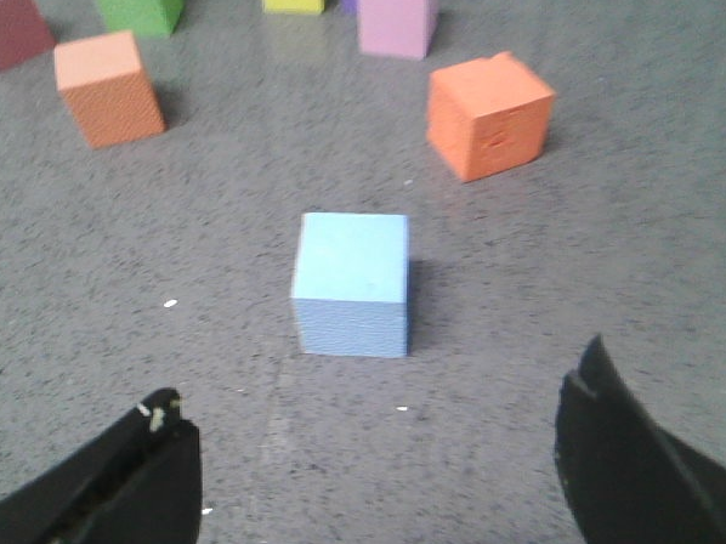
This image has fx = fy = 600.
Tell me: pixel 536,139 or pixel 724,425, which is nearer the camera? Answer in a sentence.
The nearer one is pixel 724,425.
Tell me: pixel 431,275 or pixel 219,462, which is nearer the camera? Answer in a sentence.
The nearer one is pixel 219,462.
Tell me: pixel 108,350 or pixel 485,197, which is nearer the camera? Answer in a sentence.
The nearer one is pixel 108,350.
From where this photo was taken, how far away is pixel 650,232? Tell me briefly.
Maybe 40.1 cm.
